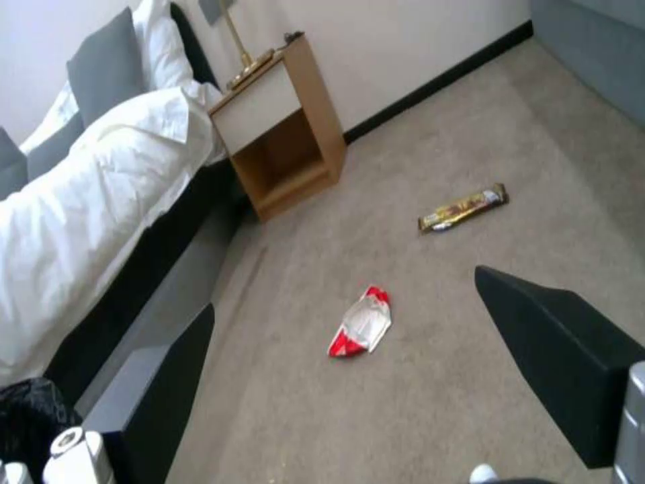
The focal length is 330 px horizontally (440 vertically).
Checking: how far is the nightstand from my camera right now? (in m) 1.31 m
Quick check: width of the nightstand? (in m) 0.48 m
